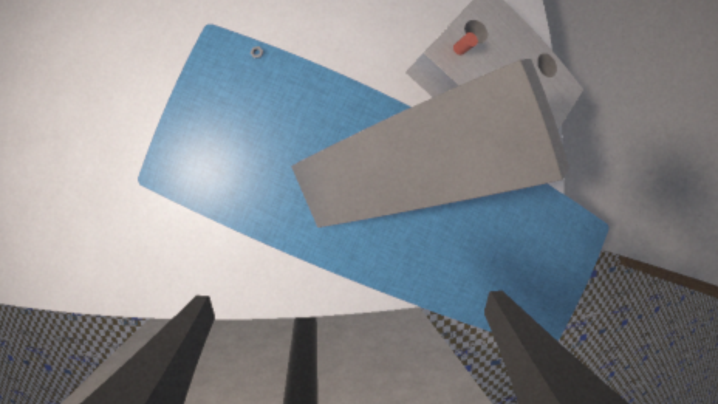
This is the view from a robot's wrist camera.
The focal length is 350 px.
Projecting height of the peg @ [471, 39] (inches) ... 1
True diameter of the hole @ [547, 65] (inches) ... 1
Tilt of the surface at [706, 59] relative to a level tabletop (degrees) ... 90
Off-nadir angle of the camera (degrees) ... 9
